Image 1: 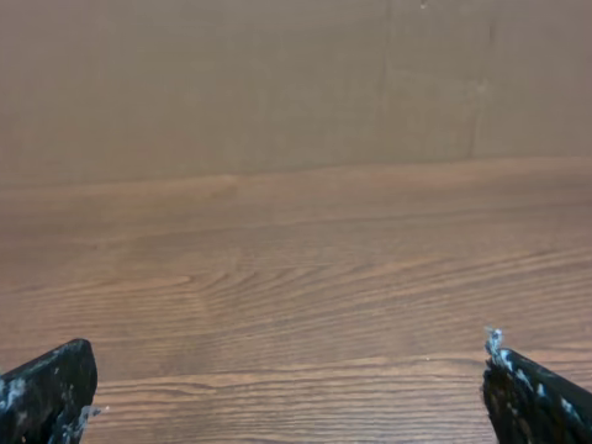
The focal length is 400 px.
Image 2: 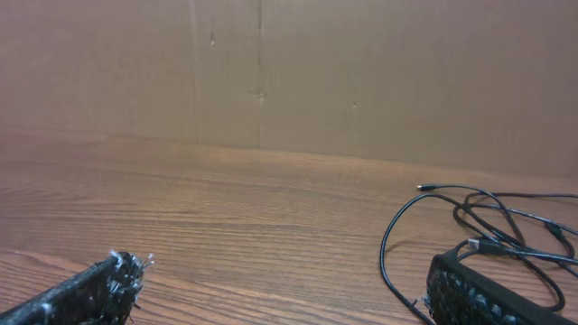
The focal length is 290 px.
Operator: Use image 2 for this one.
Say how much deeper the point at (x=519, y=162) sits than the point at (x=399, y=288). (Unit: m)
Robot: Roughly 0.257 m
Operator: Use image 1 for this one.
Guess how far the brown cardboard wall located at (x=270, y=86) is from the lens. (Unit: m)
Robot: Roughly 0.563 m
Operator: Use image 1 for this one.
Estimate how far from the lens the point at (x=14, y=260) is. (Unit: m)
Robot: Roughly 0.442 m
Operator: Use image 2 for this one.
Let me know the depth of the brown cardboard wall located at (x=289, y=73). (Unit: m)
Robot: Roughly 0.585 m
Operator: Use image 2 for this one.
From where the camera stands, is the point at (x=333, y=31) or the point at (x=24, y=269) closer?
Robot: The point at (x=24, y=269)
